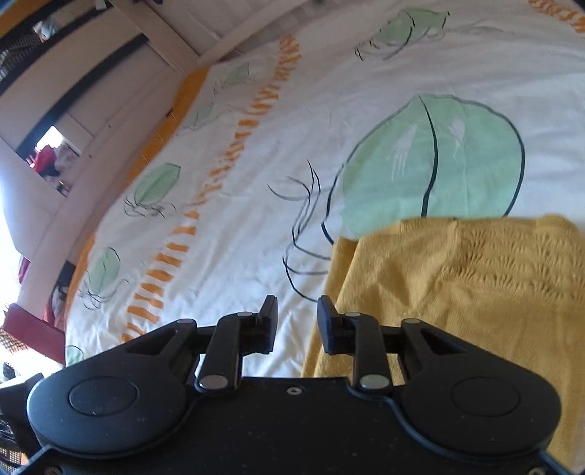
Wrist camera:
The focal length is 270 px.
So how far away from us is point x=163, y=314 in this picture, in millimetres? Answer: approx. 400 millimetres
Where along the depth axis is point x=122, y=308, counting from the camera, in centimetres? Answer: approx. 45.0 centimetres
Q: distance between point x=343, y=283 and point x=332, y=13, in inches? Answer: approx. 35.6 inches
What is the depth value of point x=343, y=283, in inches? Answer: approx. 9.5 inches
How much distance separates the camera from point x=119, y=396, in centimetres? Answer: approx. 4.4 centimetres
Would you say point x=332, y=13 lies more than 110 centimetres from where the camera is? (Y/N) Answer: N
